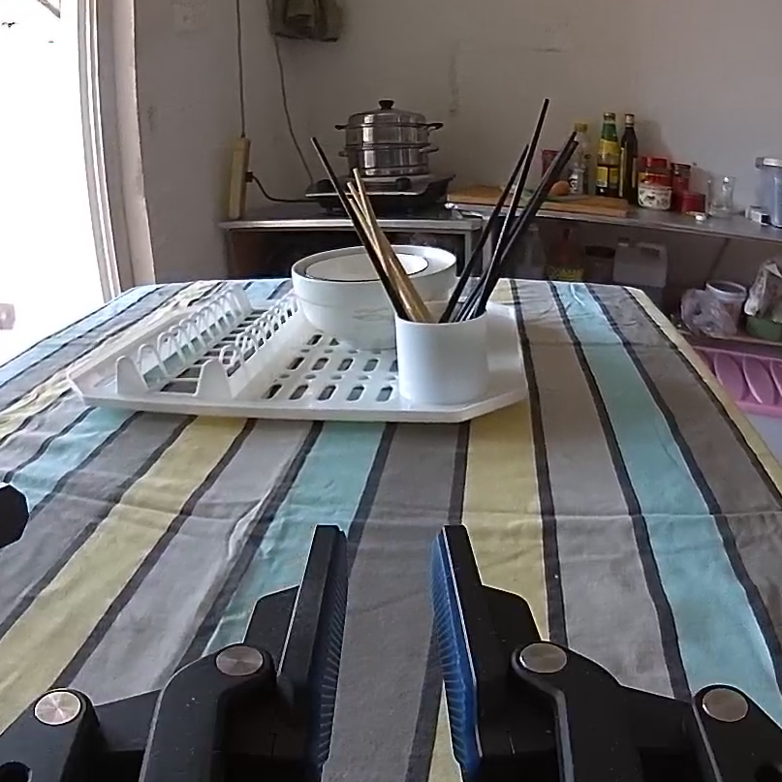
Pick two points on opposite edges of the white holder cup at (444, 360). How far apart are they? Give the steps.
Real span ≈ 6.5 cm
Edges: (398, 363), (488, 359)
Apparent span = √((488 - 398)² + (363 - 359)²) = 90 px
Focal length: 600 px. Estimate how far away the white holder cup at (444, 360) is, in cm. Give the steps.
Distance from the camera = focal length · real span / apparent span = 600 · 6.5 / 90 = 43.3 cm
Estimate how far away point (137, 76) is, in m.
1.210
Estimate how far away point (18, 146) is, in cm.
238.8
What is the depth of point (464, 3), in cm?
156.7
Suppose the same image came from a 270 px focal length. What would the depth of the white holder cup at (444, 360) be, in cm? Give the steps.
Distance from the camera = focal length · real span / apparent span = 270 · 6.5 / 90 = 19.5 cm
